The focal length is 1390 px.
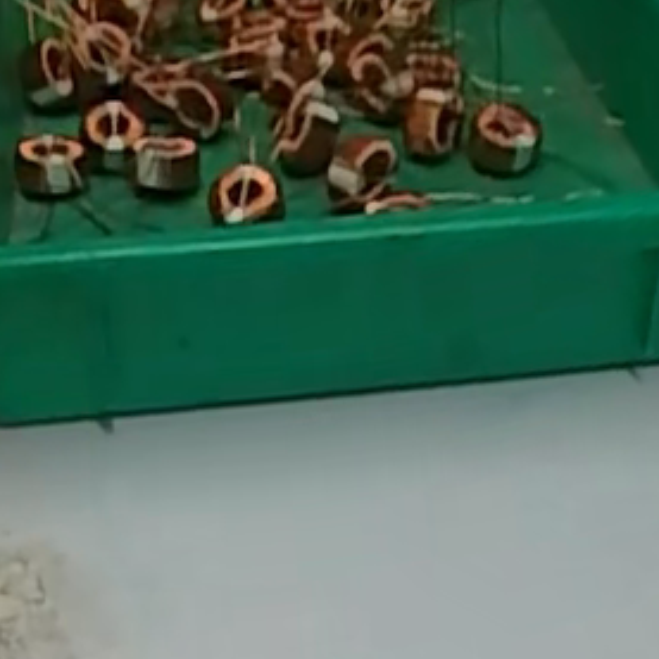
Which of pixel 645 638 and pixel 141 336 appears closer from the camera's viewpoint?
pixel 645 638

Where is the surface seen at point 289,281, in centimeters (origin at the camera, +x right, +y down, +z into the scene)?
(-1.0, -1.2, 35.4)

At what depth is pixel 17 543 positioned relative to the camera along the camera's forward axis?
345 mm

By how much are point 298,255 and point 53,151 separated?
16.4cm

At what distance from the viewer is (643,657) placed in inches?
12.14

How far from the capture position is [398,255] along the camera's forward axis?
1.150ft

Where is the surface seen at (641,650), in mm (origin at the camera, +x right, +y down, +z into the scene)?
(70, 72, 310)

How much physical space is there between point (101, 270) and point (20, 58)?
0.688ft

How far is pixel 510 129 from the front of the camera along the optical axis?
47.4 cm

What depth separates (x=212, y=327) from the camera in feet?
1.212

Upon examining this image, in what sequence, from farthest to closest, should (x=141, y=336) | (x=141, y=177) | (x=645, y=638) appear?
(x=141, y=177) → (x=141, y=336) → (x=645, y=638)

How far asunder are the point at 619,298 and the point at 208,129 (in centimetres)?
19.2

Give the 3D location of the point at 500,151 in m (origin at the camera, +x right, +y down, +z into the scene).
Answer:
(0.059, -0.061, 0.480)

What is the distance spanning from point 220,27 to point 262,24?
18mm

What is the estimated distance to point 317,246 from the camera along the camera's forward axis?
34.6 cm

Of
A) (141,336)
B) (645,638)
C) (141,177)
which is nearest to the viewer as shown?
(645,638)

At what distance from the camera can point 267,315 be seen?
1.200 feet

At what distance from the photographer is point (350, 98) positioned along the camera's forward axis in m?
0.526

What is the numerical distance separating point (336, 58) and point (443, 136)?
0.069 metres

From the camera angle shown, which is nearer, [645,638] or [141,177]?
[645,638]

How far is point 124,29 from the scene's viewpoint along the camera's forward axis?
0.537 meters

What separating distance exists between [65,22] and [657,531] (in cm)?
30.2

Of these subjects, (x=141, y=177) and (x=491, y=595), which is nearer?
(x=491, y=595)
